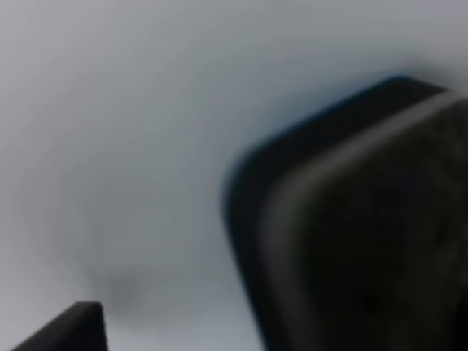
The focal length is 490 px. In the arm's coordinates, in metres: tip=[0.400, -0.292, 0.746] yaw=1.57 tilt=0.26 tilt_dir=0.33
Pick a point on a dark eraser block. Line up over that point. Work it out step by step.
Dark eraser block: at (373, 243)
Spot straight below the gripper: (272, 286)
Error right in the image ≈ 0.016 m
Error up in the image ≈ 0.033 m
Image right, in the arm's axes = (cos(yaw), sin(yaw)) = (cos(1.57), sin(1.57)) = (0.001, 1.000)
Image up, in the arm's axes = (-sin(yaw), cos(yaw)) = (-1.000, 0.001)
Move = error right * image right + error up * image up = 0.016 * (0.001, 1.000) + 0.033 * (-1.000, 0.001) = (-0.033, 0.016) m
New position = tip + move = (0.400, -0.292) + (-0.033, 0.016) = (0.367, -0.276) m
Distance to move = sqrt((-0.033)^2 + 0.016^2) = 0.037 m
Lined up before moving (within 0.02 m)? 0.037 >= 0.02, so no
